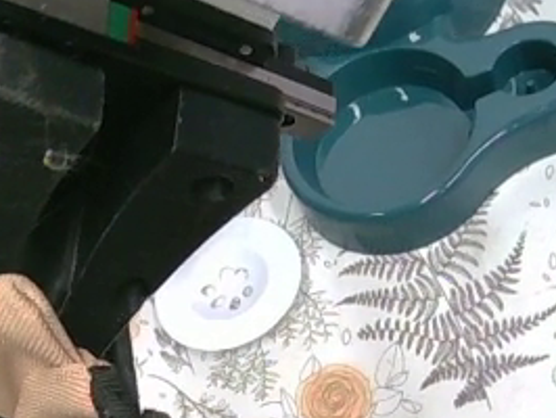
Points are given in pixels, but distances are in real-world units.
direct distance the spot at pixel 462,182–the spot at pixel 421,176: 3.6 cm
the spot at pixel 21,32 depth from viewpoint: 12.5 cm
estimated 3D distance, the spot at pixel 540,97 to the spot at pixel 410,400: 16.3 cm
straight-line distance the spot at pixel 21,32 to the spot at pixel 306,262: 36.4 cm
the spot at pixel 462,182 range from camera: 44.2 cm
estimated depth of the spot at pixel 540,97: 44.1 cm
